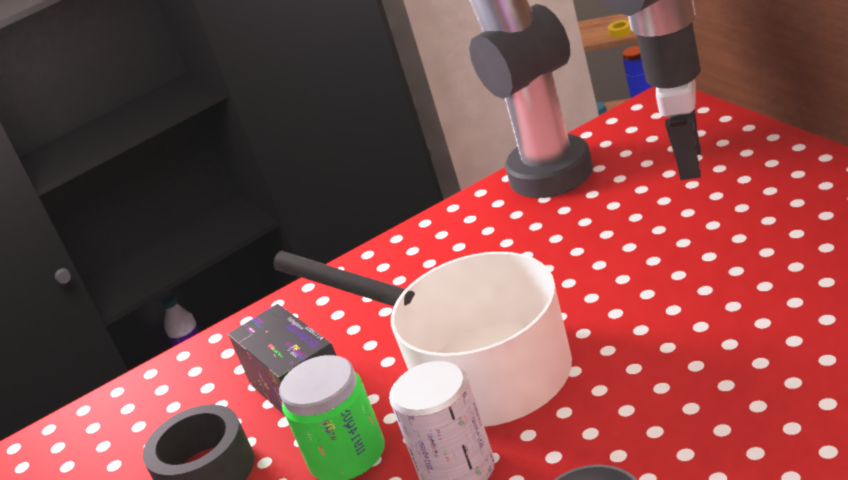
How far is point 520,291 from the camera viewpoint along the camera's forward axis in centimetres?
131.0

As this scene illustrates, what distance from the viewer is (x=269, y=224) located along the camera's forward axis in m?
2.463

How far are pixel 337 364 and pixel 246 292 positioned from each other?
1.537m

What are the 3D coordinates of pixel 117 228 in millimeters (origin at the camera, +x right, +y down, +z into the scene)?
(-621, -23, 2483)

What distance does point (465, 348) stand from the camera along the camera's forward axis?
1.325 meters

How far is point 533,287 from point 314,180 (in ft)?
3.660

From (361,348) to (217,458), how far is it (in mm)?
236

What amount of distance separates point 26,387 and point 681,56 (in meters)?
1.506

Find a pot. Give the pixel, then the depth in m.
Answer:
(471, 321), 1.343 m

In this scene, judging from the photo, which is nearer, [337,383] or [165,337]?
[337,383]

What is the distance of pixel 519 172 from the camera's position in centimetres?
154.9

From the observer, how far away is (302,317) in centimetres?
147.2

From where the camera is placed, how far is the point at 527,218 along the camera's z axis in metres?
1.519

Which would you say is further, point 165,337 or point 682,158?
point 165,337

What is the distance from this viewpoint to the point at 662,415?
3.803 feet

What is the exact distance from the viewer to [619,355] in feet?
4.101

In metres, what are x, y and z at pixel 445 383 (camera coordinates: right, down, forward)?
(0.019, 0.130, 1.110)

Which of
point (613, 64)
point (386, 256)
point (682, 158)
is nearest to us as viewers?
point (682, 158)
